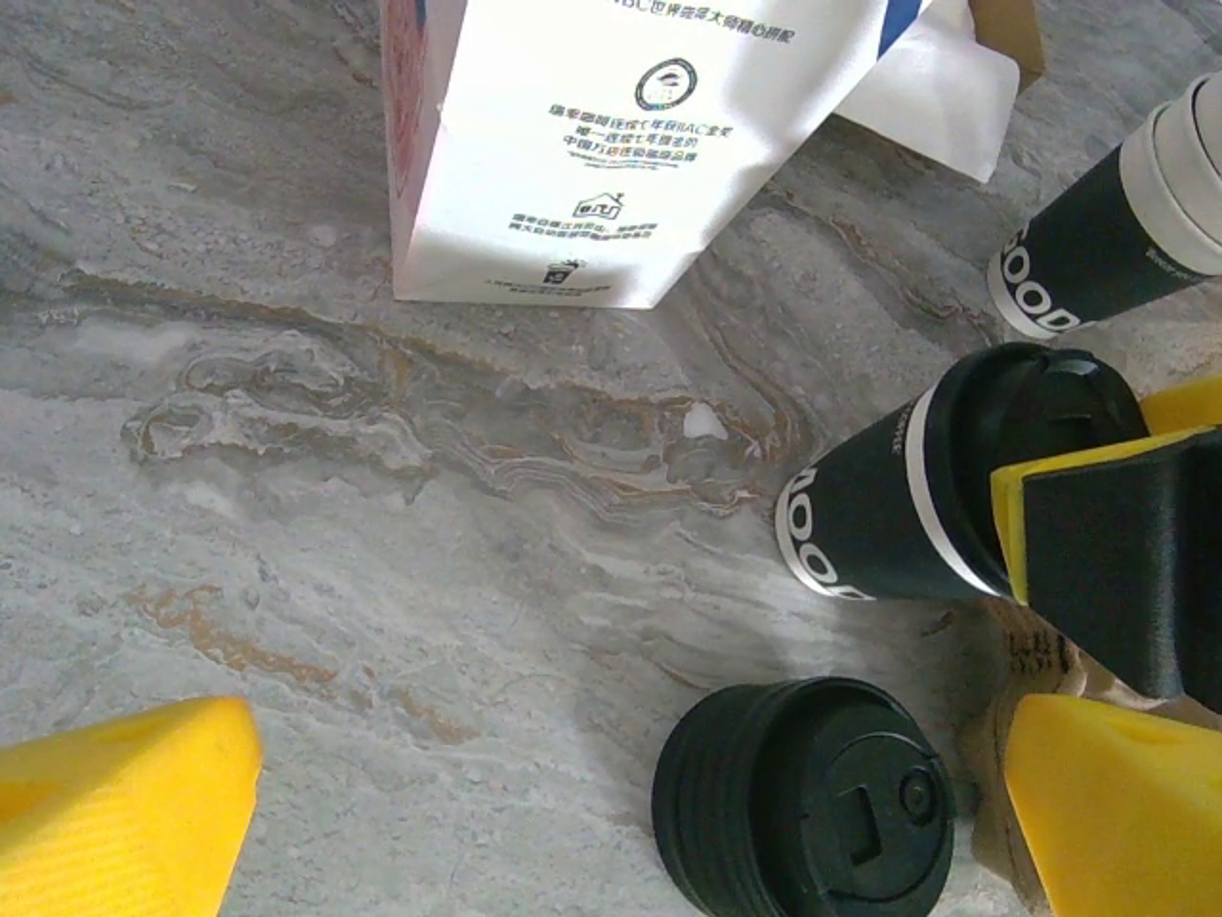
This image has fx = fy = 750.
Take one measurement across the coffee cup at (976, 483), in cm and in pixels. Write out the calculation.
Real size ≈ 14.0 cm
Edges: (820, 592), (1123, 382)
Size in the image = √((1123 − 820)² + (592 − 382)²) = 369 px
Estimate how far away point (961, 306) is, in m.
0.424
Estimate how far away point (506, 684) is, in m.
0.279
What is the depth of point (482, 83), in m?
0.198
